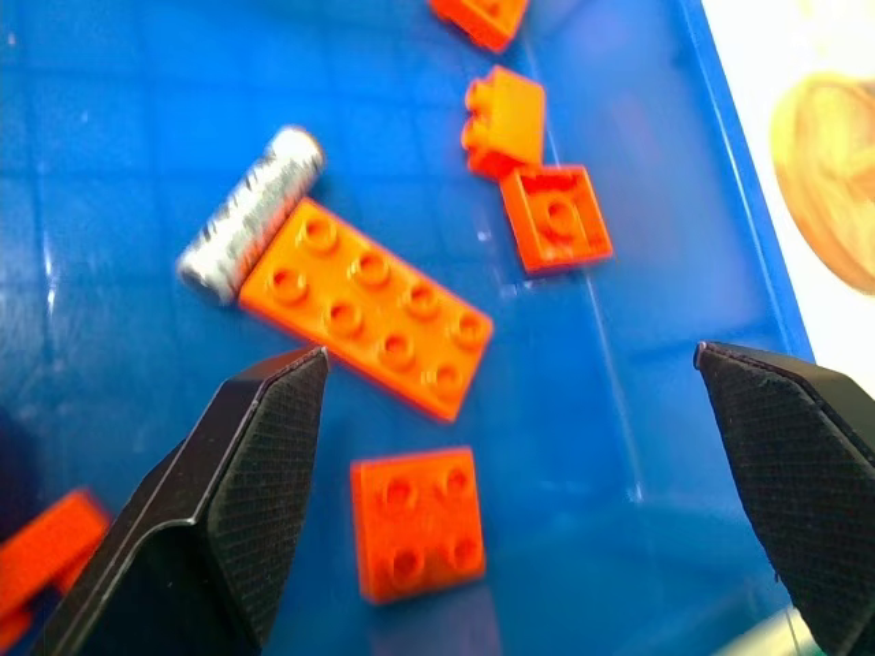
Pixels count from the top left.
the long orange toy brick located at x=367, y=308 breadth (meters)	0.03
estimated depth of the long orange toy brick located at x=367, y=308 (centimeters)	14
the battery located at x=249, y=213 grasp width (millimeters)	14
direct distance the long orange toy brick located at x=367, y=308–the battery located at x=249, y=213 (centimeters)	4
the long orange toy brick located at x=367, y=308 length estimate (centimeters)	6
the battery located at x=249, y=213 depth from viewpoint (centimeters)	13
